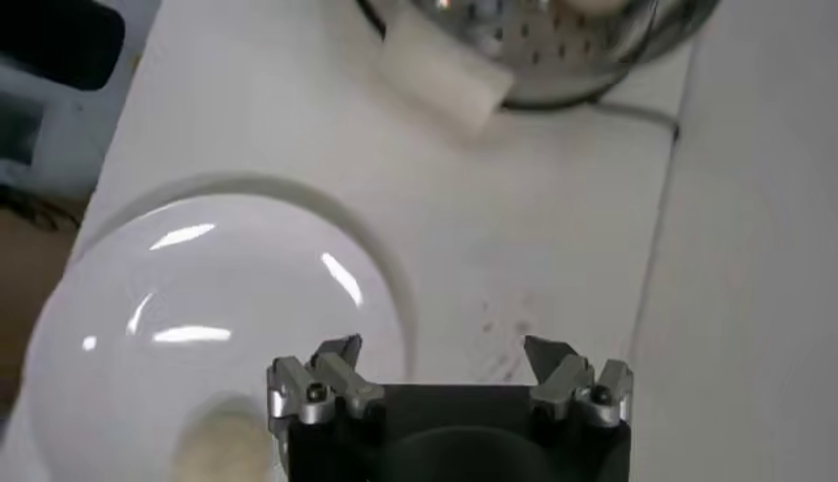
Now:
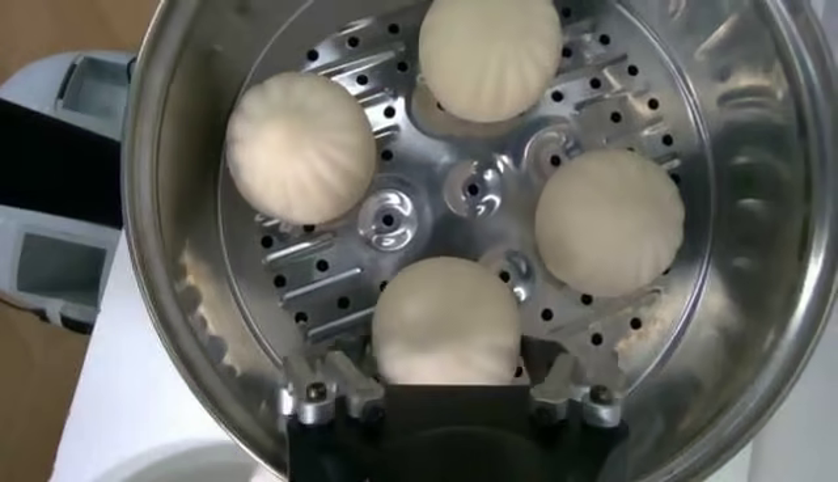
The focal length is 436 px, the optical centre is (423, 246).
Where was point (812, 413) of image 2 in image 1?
[699, 193]
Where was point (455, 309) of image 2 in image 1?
out of view
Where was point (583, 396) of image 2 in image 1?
on the gripper
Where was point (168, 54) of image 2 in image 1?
out of view
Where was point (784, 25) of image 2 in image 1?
out of view
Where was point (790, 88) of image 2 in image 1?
out of view
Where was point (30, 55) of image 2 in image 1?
out of view
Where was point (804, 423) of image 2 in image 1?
[693, 202]
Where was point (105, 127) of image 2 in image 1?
out of view
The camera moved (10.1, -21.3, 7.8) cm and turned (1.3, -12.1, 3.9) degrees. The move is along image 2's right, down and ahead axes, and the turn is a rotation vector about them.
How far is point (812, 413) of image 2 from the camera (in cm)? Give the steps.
Match in image 1: (699, 193)
Lens distortion: small
With the camera's turn undone = (699, 193) rotated by (-1.3, 12.1, -3.9) degrees = (844, 169)
Shift in y = 169 - 413 = -244 px
Pixels from centre = 169 - 246 = -77 px
Depth = (focal length * move down - pixels from centre * move ahead) / shift = (436 * (-21.3) - (-77) * 7.8) / (-244) = (-9286.8 - (-600.6)) / (-244) = -8686.2 / (-244) = 35.6 cm
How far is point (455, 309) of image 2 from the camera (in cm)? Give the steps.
Match in image 1: out of view, so can't triangulate
Depth by eye ≈ 22.7 cm
